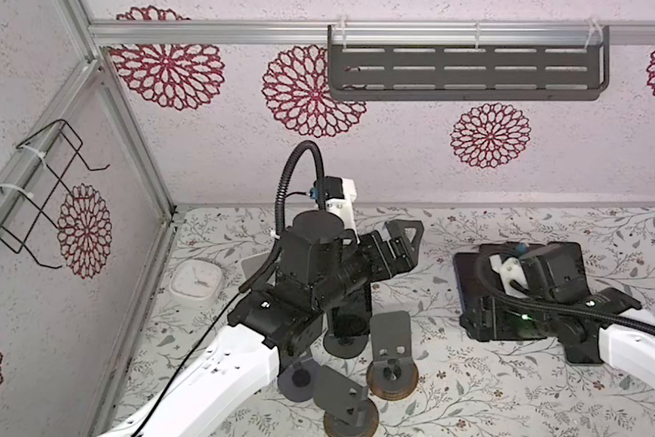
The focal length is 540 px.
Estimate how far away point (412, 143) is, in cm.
116.2
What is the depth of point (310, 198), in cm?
66.8
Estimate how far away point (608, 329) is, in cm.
59.5
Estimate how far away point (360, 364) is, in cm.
98.4
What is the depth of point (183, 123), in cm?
110.6
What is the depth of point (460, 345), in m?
1.012
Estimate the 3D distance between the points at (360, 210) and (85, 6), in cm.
63.3
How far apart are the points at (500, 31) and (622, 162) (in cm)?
45.4
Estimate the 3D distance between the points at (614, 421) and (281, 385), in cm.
57.8
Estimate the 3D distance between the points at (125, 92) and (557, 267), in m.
0.883
